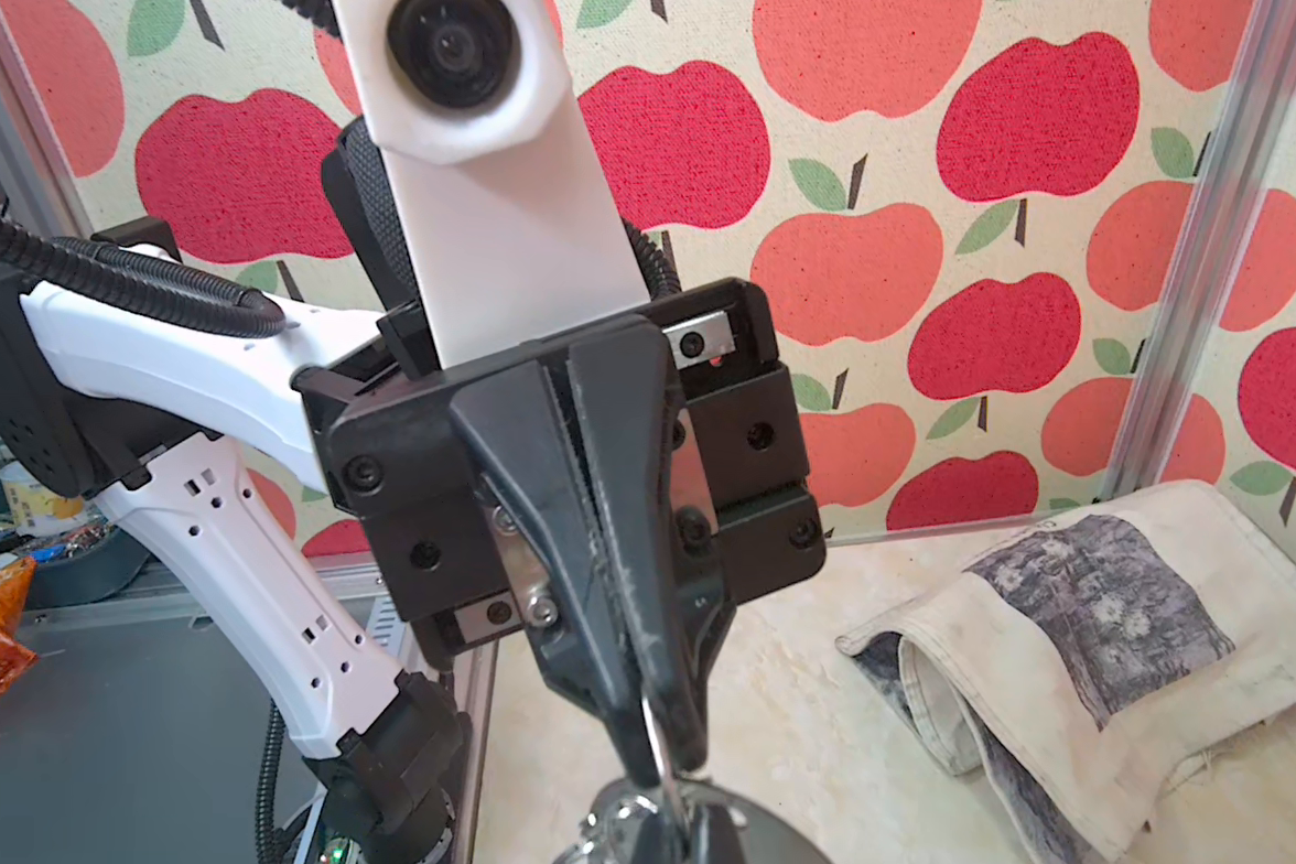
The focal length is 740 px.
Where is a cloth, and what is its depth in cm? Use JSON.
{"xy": [1137, 628], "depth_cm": 60.7}
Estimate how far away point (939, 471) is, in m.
0.85
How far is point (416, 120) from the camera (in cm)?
11.5
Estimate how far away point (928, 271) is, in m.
0.72
